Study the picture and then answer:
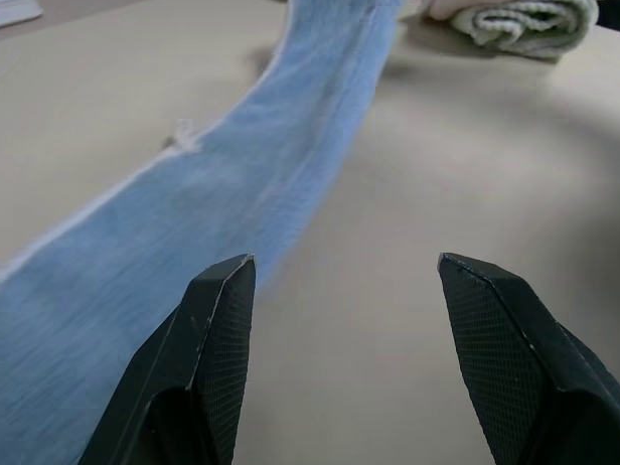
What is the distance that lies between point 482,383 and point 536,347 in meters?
0.021

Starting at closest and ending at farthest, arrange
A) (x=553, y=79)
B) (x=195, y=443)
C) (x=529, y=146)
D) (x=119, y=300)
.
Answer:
(x=195, y=443) < (x=119, y=300) < (x=529, y=146) < (x=553, y=79)

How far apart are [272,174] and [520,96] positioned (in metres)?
0.251

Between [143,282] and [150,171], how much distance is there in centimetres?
8.1

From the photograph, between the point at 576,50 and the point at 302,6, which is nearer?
the point at 302,6

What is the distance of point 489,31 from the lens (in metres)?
0.389

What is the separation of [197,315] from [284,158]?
17.9 centimetres

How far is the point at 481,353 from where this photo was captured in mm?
79

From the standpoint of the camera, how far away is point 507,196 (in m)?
0.236

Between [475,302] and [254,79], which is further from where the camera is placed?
[254,79]

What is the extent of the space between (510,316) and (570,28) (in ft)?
1.472

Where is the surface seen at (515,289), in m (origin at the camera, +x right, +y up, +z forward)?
(0.039, -0.011, 0.074)

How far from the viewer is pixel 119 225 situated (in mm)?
193

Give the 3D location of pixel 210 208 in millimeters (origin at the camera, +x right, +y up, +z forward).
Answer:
(-51, 12, 207)

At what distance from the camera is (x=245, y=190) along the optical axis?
8.57 inches

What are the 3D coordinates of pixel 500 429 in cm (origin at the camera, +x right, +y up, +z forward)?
(3.4, -3.6, 7.1)

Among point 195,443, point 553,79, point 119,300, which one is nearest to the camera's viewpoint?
point 195,443

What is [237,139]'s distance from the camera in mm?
249

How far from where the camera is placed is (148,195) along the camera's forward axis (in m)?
0.209

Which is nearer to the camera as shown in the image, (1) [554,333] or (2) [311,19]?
(1) [554,333]

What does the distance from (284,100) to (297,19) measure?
0.281 ft

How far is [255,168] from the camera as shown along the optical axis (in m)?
0.231

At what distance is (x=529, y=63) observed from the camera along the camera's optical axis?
0.401 metres
